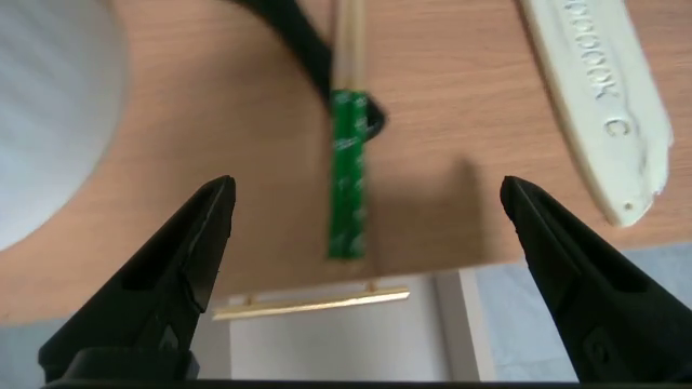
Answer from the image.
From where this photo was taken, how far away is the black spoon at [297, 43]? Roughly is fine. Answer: 193 millimetres
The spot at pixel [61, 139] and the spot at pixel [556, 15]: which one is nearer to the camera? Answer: the spot at pixel [61, 139]
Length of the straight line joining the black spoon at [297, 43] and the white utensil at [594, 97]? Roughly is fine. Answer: 158 millimetres
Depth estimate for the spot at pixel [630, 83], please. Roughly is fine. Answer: 182 millimetres
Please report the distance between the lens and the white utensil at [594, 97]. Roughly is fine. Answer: 179 millimetres
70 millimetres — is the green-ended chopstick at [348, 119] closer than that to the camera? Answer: no
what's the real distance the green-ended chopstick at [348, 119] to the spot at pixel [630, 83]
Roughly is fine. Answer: 149 millimetres
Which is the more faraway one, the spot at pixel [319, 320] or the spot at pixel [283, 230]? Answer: the spot at pixel [319, 320]
